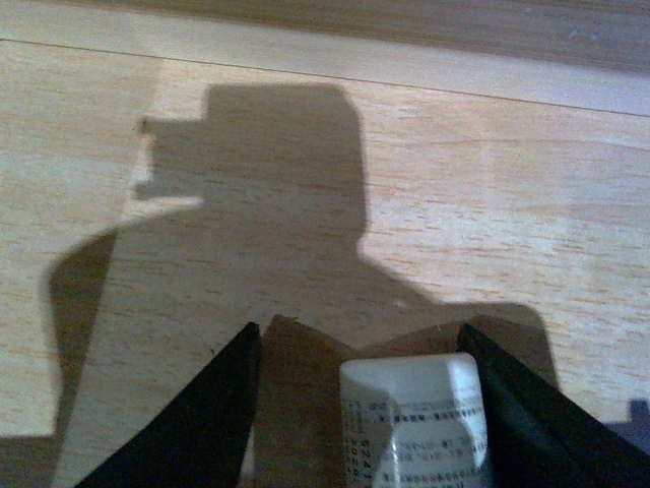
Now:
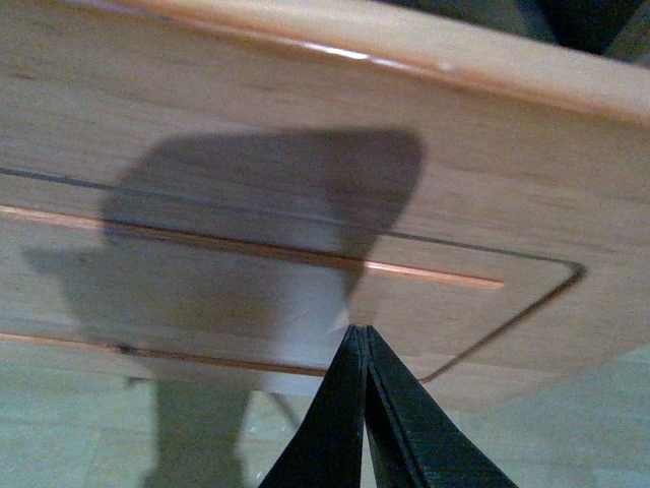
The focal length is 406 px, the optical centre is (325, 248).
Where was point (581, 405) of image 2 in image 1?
out of view
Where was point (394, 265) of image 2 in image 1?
out of view
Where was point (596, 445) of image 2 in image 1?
out of view
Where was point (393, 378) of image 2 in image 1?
on the gripper
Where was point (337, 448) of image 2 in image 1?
on the gripper
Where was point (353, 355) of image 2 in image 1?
on the gripper
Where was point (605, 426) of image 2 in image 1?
out of view
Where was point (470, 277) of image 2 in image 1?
out of view
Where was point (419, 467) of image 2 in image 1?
on the gripper
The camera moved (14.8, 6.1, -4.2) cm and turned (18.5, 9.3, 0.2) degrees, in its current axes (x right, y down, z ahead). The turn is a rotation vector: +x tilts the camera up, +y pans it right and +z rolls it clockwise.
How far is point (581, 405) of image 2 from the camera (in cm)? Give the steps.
In image 1: out of view, so can't triangulate
Estimated depth ≈ 49.5 cm
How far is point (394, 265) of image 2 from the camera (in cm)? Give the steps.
In image 1: out of view, so can't triangulate
Estimated depth ≈ 10.0 cm
